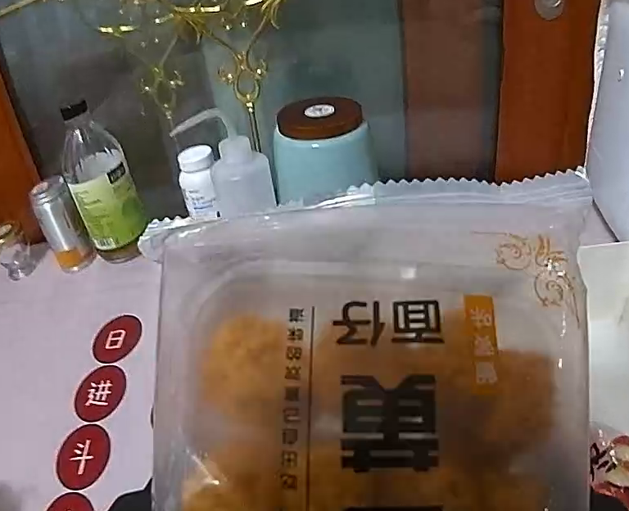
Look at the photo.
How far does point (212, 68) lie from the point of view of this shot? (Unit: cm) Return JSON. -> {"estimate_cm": 55.2}
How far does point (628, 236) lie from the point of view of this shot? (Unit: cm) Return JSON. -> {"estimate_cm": 44.2}
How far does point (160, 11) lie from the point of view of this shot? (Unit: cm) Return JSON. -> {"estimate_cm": 50.7}
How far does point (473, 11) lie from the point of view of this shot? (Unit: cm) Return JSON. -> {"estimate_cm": 50.5}
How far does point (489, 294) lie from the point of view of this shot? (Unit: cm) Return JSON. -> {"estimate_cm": 8.7}
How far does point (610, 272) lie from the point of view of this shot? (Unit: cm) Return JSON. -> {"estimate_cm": 36.9}
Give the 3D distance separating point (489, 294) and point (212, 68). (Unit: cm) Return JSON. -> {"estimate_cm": 53.9}
